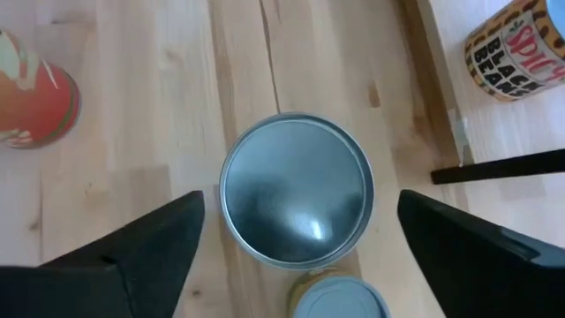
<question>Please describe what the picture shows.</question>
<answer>The picture shows a view from above of several cylindrical containers on a light wooden surface, with two dark gripper fingers on either side of a round, silver-topped one.</answer>
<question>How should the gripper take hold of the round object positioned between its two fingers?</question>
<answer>Grip its opposite sides gently and evenly.</answer>
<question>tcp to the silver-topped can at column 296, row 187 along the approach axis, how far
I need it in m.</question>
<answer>0.024</answer>
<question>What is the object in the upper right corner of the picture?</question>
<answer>It is a patterned cylindrical container with the words "SPICY" and "BLAST" on its label.</answer>
